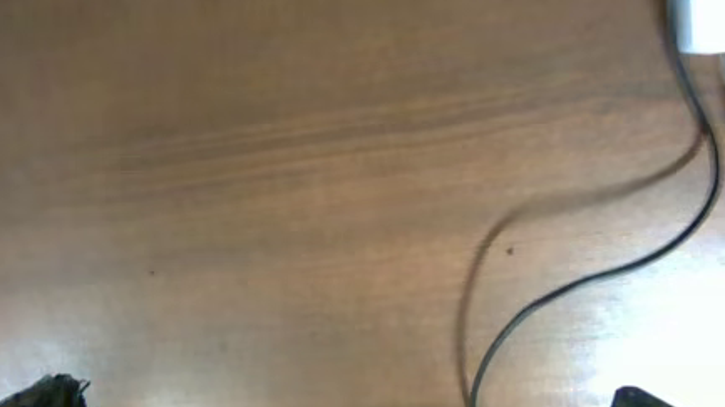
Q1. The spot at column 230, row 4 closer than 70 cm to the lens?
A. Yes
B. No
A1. A

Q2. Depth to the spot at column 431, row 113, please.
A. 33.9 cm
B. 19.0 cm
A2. A

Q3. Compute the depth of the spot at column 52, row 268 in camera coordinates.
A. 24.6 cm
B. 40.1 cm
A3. B

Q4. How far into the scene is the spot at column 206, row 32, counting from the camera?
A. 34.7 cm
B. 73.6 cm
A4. A

